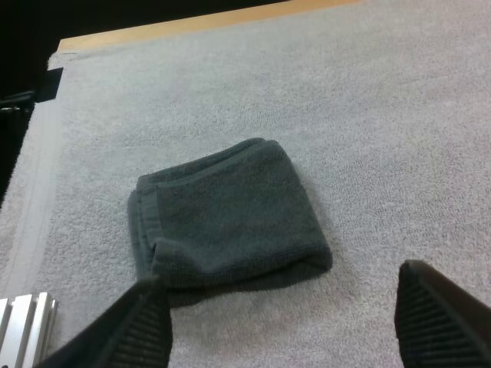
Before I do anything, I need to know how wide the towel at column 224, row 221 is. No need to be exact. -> Approximately 6 in.
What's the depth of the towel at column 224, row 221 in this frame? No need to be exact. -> Somewhere near 16 in.
